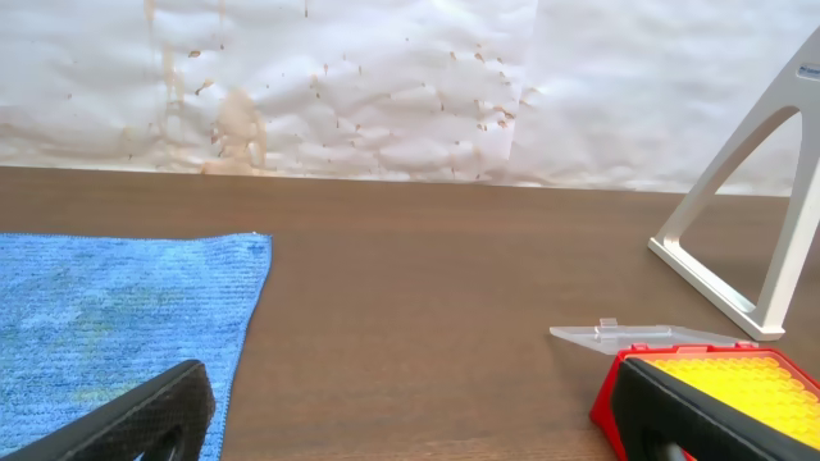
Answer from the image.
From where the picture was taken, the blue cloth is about 31.9 cm away.
